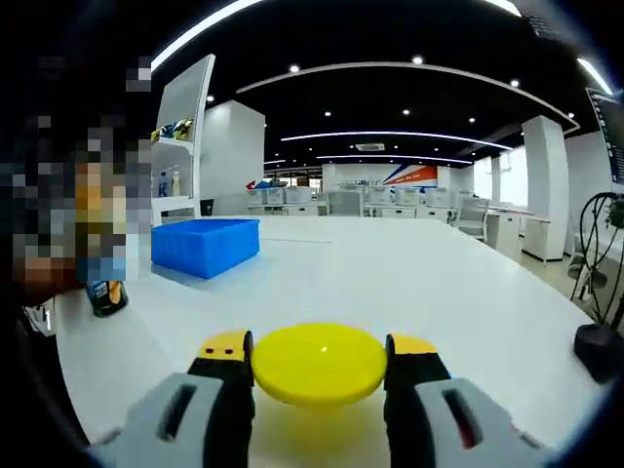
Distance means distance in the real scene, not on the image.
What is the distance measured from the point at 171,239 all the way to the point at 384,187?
2.301 m

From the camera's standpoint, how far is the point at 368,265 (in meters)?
0.360

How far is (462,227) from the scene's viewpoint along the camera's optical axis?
2028mm

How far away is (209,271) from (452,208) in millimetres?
2599

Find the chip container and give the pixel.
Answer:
(102,292)

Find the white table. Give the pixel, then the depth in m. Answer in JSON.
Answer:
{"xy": [409, 283], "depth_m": 0.279}

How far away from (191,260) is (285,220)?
28.46 inches

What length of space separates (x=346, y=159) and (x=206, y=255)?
5637 mm

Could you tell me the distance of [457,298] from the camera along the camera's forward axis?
21.7cm

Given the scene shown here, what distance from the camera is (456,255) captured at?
15.44 inches

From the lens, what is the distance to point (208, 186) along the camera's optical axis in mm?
2802

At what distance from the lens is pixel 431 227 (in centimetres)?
76.8

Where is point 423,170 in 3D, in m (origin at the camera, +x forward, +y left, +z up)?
(5.274, -2.927, 1.911)

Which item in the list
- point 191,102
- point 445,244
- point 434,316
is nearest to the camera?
point 434,316

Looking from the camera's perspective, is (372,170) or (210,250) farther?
(372,170)

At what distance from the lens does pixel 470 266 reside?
12.60 inches

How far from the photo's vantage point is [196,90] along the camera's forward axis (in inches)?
40.70

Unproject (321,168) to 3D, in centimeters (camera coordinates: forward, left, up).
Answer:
(540.0, 3.9, 184.0)

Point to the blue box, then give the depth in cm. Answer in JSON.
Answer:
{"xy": [205, 246], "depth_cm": 27.0}

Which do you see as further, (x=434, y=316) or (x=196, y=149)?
(x=196, y=149)

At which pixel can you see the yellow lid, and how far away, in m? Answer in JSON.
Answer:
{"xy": [319, 364], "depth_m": 0.078}
